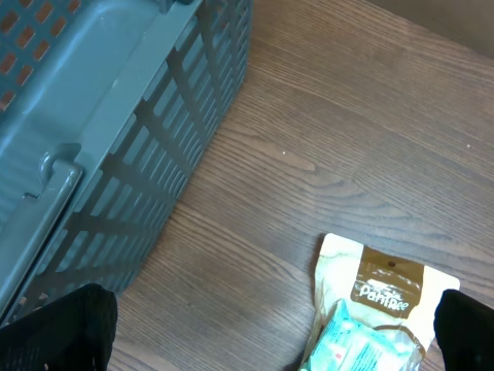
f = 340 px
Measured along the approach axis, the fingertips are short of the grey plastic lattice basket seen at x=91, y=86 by 14.2 in.
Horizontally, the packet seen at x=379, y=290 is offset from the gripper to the right.
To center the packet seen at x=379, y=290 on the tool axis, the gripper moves 4.5 in right and 7.1 in down.
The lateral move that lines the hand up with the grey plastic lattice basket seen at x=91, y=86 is 9.0 in left.
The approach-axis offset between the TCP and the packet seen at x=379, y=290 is 7.7 in.
